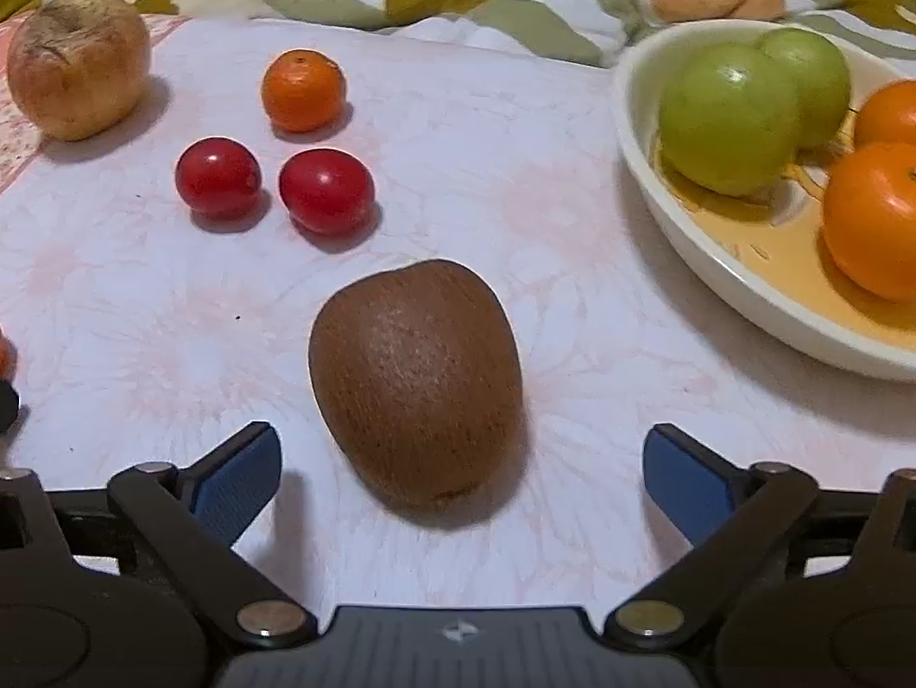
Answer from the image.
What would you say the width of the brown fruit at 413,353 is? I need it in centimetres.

5.0 cm

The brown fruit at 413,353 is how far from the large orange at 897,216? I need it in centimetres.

15.9 cm

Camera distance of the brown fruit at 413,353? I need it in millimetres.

149 mm

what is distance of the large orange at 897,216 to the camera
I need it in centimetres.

17.3 cm

